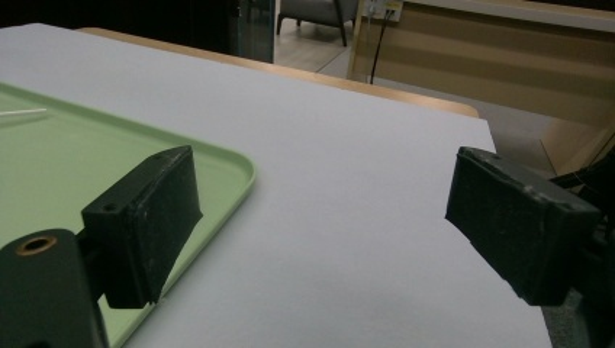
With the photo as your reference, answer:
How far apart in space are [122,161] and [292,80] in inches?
10.93

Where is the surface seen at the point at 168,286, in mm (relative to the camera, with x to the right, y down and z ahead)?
(-79, 65, 180)

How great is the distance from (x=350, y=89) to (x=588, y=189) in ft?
4.140

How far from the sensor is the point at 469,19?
1.294 metres

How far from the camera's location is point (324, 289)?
0.191m

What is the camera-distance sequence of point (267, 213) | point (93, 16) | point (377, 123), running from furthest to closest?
1. point (93, 16)
2. point (377, 123)
3. point (267, 213)

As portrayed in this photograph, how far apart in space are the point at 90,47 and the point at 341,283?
575 millimetres

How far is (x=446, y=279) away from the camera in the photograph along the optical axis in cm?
20.2

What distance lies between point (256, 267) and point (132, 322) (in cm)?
7.2

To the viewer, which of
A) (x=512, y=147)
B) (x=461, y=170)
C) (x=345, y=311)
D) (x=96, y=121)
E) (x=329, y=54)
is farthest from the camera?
(x=329, y=54)

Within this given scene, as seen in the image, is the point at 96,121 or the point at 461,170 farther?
the point at 96,121

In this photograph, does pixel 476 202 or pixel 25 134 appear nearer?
pixel 476 202

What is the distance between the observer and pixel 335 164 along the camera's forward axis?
30.1cm

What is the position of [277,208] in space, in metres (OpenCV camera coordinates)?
(-0.023, 0.027, 0.246)

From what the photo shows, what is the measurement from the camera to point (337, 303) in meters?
0.184

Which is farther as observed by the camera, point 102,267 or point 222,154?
point 222,154

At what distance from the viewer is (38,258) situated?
61mm

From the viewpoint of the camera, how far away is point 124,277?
2.86 inches

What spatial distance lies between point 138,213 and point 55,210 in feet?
0.660

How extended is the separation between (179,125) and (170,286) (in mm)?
202

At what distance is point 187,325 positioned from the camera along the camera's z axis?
0.548 feet

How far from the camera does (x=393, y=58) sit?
1471 mm

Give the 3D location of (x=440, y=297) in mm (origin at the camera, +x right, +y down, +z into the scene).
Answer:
(81, 76, 191)
